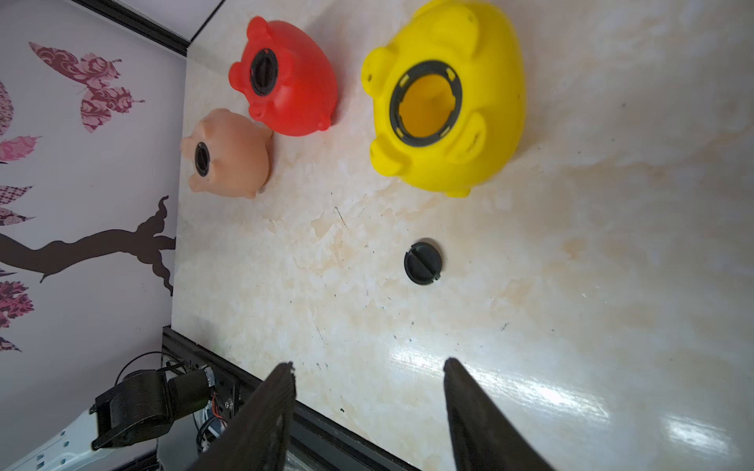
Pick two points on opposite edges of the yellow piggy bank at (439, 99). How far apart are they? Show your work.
Physical size ~ 9.2 cm
Endpoints: (373, 107), (524, 89)
Apparent size = sqrt((524 - 373)**2 + (107 - 89)**2) = 152 px
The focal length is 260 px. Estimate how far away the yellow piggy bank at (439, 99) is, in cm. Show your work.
Distance = focal length * physical size / apparent size = 260 * 9.2 / 152 = 15.7 cm
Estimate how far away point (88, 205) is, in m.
0.602
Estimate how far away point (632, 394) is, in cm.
16.5
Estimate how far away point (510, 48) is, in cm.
14.7
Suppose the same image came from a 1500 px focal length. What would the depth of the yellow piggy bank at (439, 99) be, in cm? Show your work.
Distance = focal length * physical size / apparent size = 1500 * 9.2 / 152 = 90.8 cm
